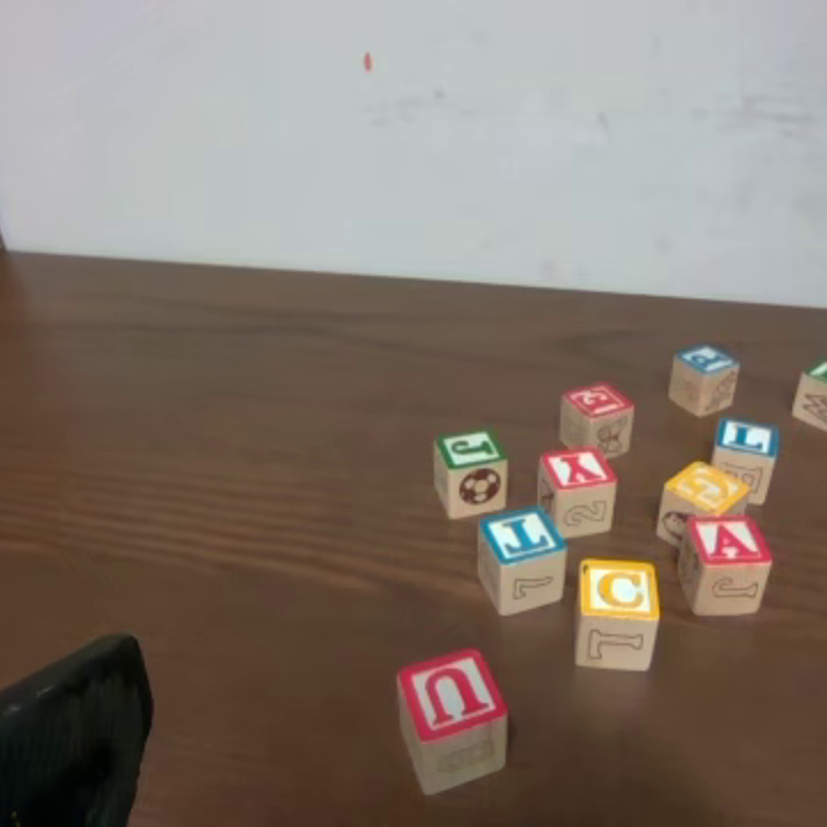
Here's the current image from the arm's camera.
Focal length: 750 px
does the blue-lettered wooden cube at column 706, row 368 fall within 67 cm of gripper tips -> yes
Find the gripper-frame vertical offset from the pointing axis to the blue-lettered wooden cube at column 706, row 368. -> down: 9.9 cm
